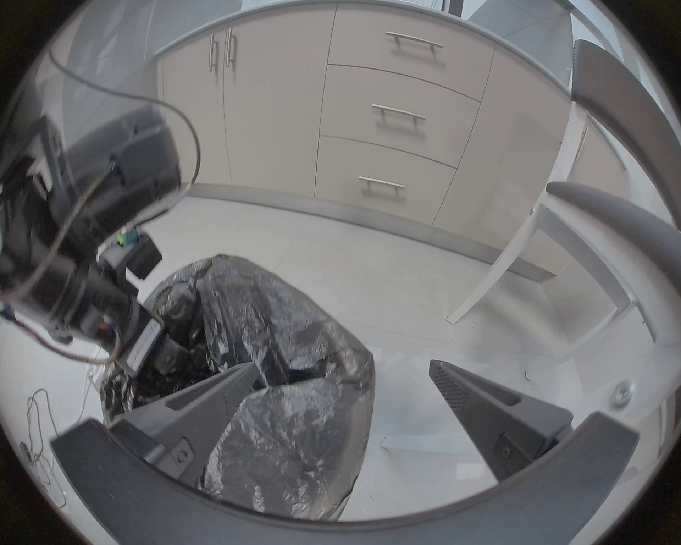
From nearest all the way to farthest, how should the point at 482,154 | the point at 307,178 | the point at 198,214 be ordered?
the point at 482,154
the point at 307,178
the point at 198,214

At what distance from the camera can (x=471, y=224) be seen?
0.58 metres

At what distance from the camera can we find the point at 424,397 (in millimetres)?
328

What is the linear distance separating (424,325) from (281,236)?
1.832ft

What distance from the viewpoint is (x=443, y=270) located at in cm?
64.3

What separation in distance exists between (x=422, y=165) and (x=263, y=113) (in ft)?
1.80

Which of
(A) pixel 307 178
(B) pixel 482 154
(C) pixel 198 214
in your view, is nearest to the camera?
(B) pixel 482 154

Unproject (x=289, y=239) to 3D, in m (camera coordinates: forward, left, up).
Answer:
(0.641, 0.181, 0.120)

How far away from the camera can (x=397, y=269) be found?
0.61 m

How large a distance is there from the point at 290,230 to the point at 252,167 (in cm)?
29.5

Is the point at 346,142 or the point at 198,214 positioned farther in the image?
the point at 198,214

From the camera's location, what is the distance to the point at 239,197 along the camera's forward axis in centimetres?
77.0

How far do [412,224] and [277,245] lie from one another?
53.1cm

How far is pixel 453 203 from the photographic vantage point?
0.55 meters

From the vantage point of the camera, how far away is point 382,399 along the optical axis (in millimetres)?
323

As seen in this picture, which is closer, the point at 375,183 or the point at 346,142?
the point at 346,142

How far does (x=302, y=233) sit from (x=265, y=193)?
27.7 cm

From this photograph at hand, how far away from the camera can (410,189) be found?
0.56 metres

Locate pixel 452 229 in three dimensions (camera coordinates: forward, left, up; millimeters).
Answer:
(620, -428, 165)

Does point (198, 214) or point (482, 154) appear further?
point (198, 214)

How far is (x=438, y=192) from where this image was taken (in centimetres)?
54.2

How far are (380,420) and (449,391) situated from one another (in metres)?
0.32

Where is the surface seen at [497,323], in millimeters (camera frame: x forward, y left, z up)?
(487, -531, -168)
